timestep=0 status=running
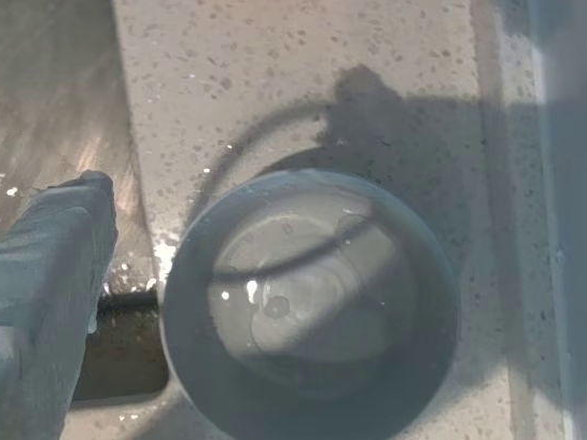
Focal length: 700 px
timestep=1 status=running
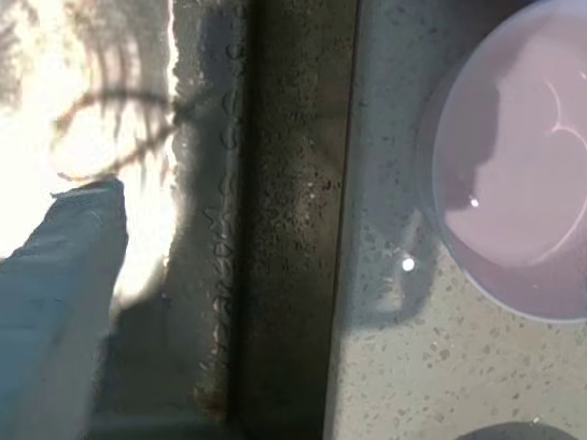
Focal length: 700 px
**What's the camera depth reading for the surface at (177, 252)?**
The depth is 48.5 centimetres.

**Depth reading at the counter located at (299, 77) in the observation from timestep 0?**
Roughly 31.3 centimetres from the viewpoint.

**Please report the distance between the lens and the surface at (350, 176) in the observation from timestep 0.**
I'd estimate 28.9 centimetres.

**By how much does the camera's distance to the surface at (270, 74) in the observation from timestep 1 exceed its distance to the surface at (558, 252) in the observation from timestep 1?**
The surface at (270, 74) in the observation from timestep 1 sits 12.9 centimetres further back.

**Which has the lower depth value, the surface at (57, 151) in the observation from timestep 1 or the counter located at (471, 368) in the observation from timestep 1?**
The counter located at (471, 368) in the observation from timestep 1 is nearer the lens.

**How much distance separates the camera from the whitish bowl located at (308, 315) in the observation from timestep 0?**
Maybe 31.9 centimetres.

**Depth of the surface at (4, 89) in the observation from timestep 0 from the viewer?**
Looks like 54.5 centimetres.

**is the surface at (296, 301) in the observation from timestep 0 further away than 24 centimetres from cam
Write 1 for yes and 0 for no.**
1

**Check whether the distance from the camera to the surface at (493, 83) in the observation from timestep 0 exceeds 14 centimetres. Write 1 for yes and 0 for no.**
1

